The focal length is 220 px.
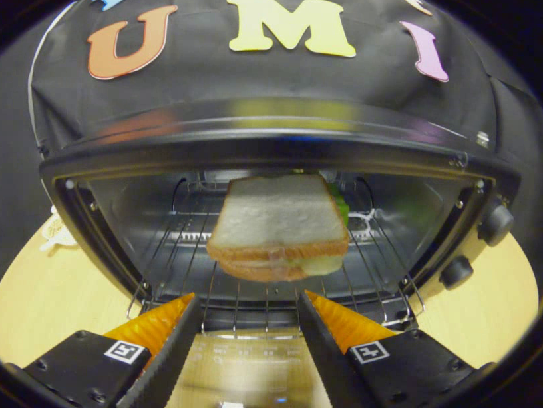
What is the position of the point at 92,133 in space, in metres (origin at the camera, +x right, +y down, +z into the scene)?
(-0.528, -0.265, 0.459)

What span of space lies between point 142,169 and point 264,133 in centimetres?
5.2

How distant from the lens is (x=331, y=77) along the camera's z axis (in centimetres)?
48.5

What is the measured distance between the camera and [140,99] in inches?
17.91

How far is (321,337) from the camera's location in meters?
0.09

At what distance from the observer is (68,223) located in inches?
3.42

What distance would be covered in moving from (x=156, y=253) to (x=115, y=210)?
8.1 centimetres

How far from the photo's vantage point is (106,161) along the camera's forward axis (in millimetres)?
73

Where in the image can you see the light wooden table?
(40, 297)

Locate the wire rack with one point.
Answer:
(168, 250)

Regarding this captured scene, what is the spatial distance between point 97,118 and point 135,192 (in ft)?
1.90

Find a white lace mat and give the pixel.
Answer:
(56,231)

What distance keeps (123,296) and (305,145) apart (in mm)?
277

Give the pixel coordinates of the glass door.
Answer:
[247, 377]

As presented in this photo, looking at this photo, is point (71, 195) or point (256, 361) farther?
point (256, 361)

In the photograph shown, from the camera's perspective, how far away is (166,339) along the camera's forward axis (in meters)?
0.08

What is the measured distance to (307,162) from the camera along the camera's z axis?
77 millimetres

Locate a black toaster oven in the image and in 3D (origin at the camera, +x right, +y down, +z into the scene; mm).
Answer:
(261, 145), at (-3, -23, 73)

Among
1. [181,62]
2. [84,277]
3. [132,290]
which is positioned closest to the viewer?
[132,290]

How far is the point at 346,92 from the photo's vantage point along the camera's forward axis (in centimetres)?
50.5

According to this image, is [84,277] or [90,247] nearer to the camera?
[90,247]

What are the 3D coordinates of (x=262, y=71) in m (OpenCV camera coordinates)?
(-0.013, -0.399, 0.471)
